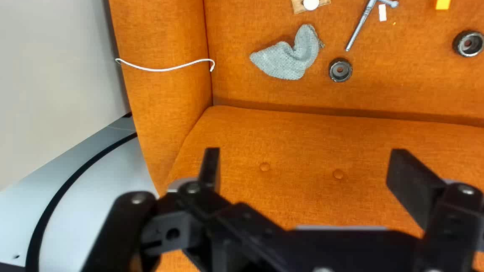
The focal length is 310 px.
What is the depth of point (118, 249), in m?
0.08
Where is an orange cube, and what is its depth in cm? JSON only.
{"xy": [443, 4], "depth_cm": 69.5}
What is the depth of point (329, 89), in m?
0.88
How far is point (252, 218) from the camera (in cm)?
9.2
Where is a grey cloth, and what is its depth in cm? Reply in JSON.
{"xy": [290, 58], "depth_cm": 79.9}
